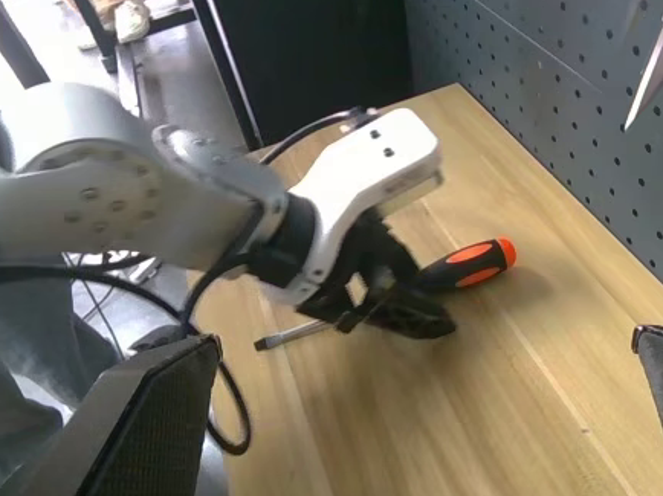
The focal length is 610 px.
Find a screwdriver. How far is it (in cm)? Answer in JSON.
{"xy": [475, 263], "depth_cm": 39.9}
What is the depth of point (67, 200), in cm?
23.5
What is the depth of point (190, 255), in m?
0.290
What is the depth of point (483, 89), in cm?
55.1
